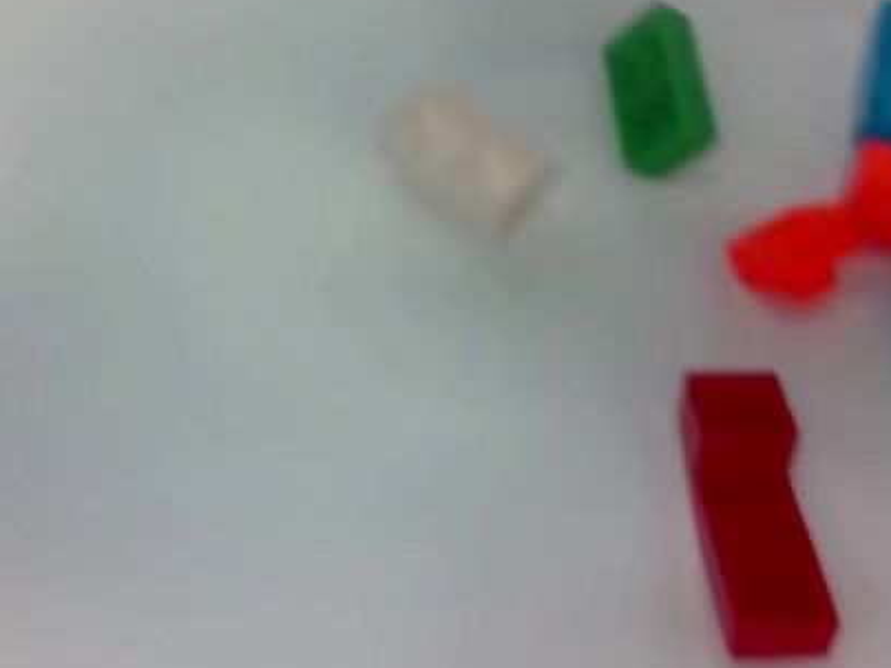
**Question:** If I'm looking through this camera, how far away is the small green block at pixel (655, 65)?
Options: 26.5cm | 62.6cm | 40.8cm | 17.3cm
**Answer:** 26.5cm

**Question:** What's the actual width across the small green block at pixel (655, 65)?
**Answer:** 1.8cm

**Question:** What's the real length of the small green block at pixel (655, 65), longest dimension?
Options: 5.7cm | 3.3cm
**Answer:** 3.3cm

